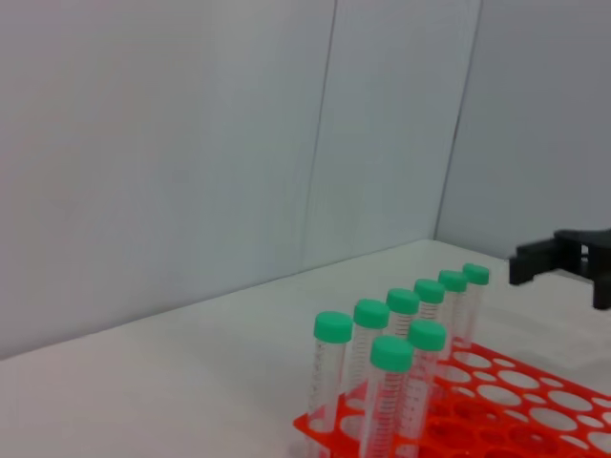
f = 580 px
Q: What is the depth value of the spot at pixel x=605, y=400? Reply in plain English.
A: From where the picture was taken, the spot at pixel x=605, y=400 is about 0.409 meters away.
Q: From the camera's point of view, is the spot at pixel x=576, y=90 or the spot at pixel x=457, y=356 farther away? Reply in plain English.
A: Of the spot at pixel x=457, y=356 and the spot at pixel x=576, y=90, the more remote from the camera is the spot at pixel x=576, y=90.
Q: Work out whether the spot at pixel x=608, y=336 or the spot at pixel x=537, y=42 is the more distant one. Reply in plain English.
A: Of the spot at pixel x=608, y=336 and the spot at pixel x=537, y=42, the more remote from the camera is the spot at pixel x=537, y=42.
Q: Give me the range from the camera to the spot at pixel x=557, y=283. Reply in plain English.
A: The estimated depth of the spot at pixel x=557, y=283 from the camera is 0.867 meters.
Q: Along the viewing direction, how far away is the spot at pixel x=305, y=304? Reply in plain English.
A: From the look of it, the spot at pixel x=305, y=304 is 0.646 meters from the camera.
Q: Could you tell me how far apart the spot at pixel x=457, y=356 and the spot at pixel x=608, y=336 really are? Reply in plain English.
A: As the crow flies, the spot at pixel x=457, y=356 to the spot at pixel x=608, y=336 is 0.335 meters.
